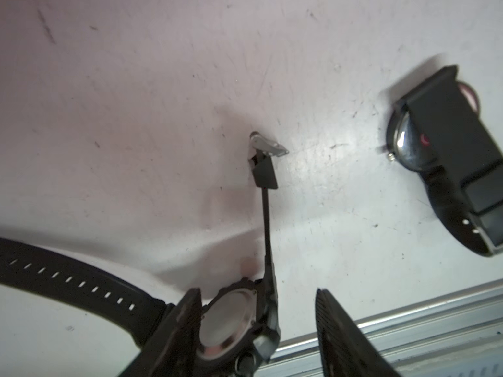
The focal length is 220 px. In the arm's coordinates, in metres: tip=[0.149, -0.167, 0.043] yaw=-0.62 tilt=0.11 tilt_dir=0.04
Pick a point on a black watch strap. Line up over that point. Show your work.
Black watch strap: at (14, 264)
Spot straight below the gripper: (251, 246)
Gap right in the picture ≈ -0.115 m
Gap up in the picture ≈ 0.008 m, ignoring height (the point only appears below the landing spot because of the viewpoint)
Picture right, in the arm's axes = (cos(yaw), sin(yaw)) = (cos(-0.62), sin(-0.62)) = (0.814, -0.581)
Picture up, in the arm's axes = (-sin(yaw), cos(yaw)) = (0.581, 0.814)
Move = gap right * picture right + gap up * picture up = -0.115 * (0.814, -0.581) + 0.008 * (0.581, 0.814) = (-0.089, 0.073) m
Goal = tip + move = (0.149, -0.167) + (-0.089, 0.073) = (0.060, -0.094) m
Distance to move = sqrt((-0.089)^2 + 0.073^2) = 0.115 m
Lined up before moving (within 0.02 m)? 0.115 >= 0.02, so no
